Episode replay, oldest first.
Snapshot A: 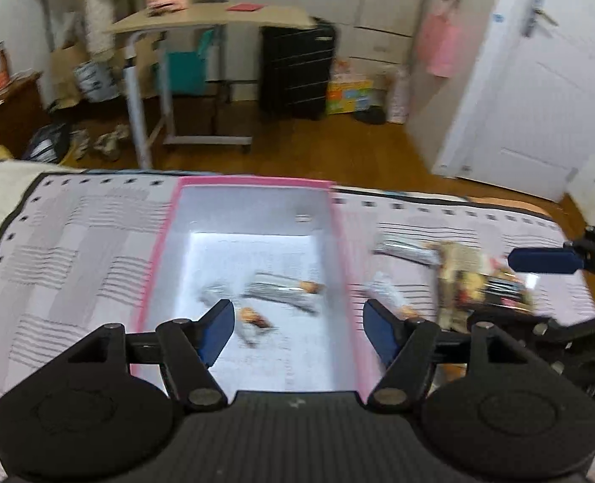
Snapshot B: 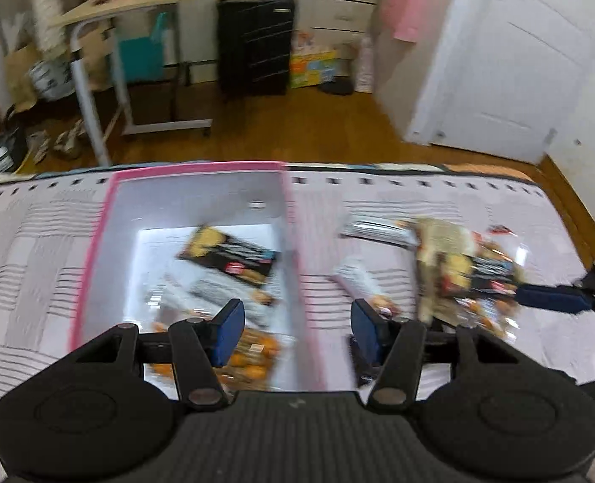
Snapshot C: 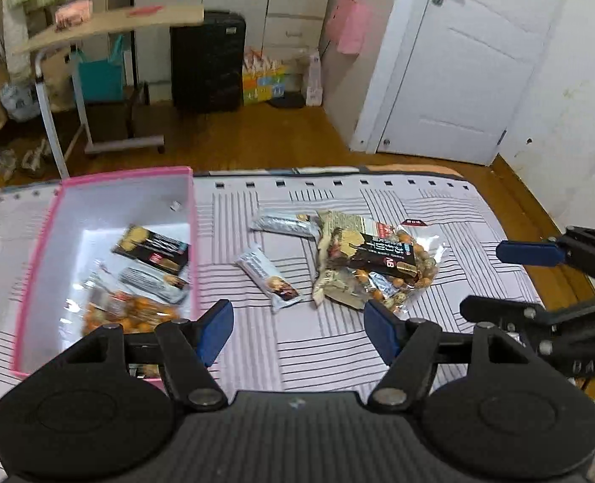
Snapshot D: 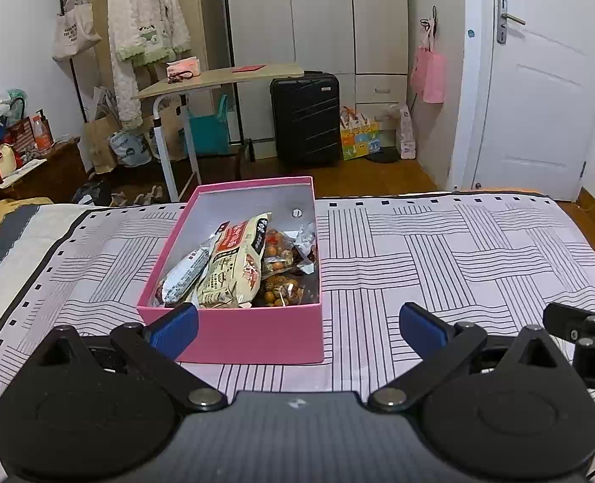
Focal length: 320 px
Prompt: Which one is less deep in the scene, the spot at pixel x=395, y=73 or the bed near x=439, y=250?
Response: The bed near x=439, y=250

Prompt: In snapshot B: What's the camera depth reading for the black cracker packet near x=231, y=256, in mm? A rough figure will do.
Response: 377 mm

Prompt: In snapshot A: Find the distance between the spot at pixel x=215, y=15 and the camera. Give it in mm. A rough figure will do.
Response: 697 mm

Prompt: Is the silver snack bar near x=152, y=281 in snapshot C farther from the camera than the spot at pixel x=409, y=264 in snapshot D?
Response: No

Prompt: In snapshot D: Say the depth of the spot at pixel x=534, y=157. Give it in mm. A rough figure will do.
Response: 1253 mm

